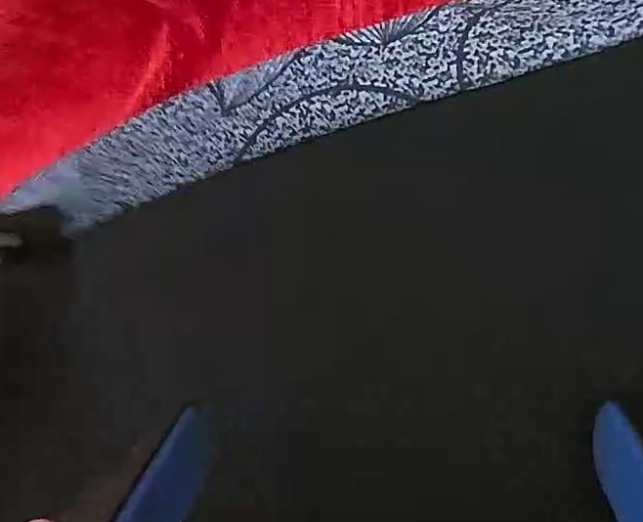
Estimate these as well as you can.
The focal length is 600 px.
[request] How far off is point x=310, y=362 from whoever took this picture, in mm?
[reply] Approx. 158 millimeters.
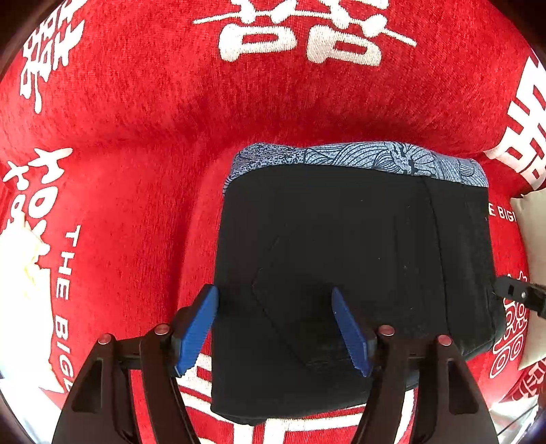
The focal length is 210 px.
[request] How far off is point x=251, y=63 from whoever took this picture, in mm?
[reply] Approx. 139 millimeters.
